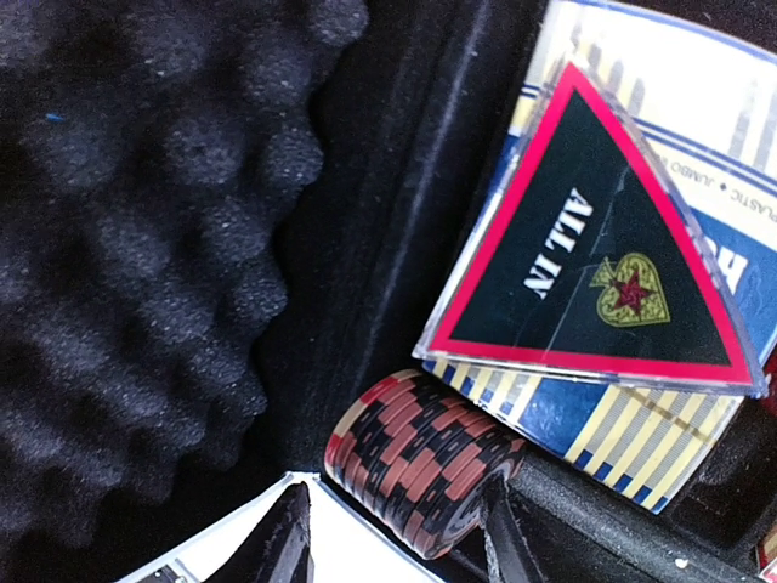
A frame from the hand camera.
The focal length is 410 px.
Please check if the fingers are aligned to the triangular token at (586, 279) within 5 cm. Return a boolean.

False

